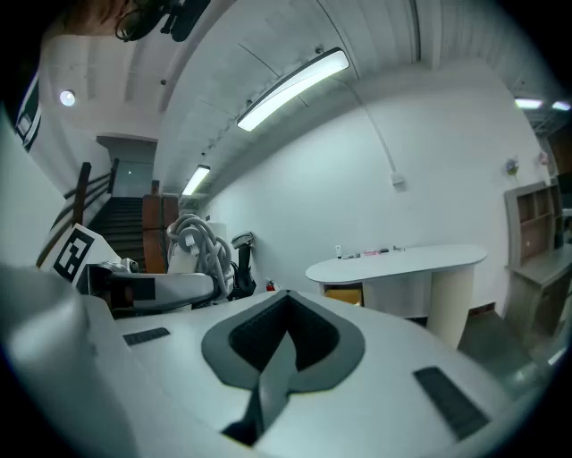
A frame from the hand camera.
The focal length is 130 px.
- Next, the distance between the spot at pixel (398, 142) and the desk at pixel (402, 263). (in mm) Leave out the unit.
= 977
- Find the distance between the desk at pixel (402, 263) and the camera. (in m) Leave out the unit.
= 0.624
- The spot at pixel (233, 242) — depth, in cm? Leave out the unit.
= 162.1
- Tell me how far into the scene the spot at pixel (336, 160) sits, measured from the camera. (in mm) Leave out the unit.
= 1187
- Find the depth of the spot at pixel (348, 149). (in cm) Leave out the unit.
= 111.0
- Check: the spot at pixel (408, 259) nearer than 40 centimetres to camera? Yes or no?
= no
